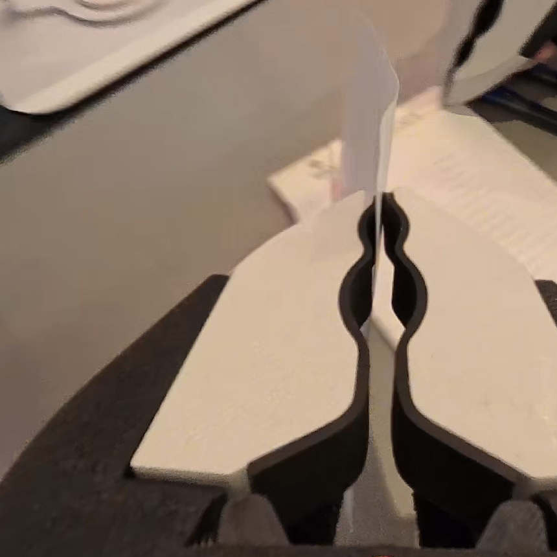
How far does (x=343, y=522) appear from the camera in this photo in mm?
223

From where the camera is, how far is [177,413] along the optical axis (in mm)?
77

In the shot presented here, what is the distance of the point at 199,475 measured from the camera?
0.069 meters

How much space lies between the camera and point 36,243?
322 millimetres

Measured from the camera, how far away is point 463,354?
0.254ft

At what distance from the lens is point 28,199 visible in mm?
339

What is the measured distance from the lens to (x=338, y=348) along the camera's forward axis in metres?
0.082

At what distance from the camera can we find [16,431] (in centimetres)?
27.6

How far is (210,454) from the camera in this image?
7.1cm
